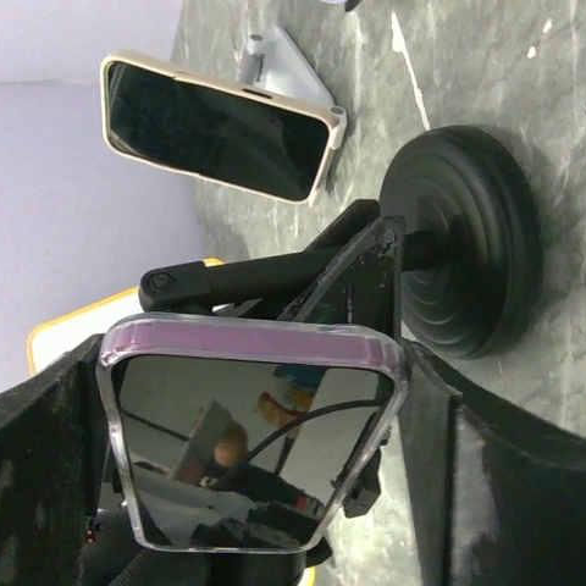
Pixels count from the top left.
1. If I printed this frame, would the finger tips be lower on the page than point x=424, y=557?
No.
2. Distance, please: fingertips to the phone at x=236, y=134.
It's 231 mm.
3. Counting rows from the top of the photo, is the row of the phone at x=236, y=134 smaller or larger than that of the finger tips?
The row number is smaller for the phone at x=236, y=134.
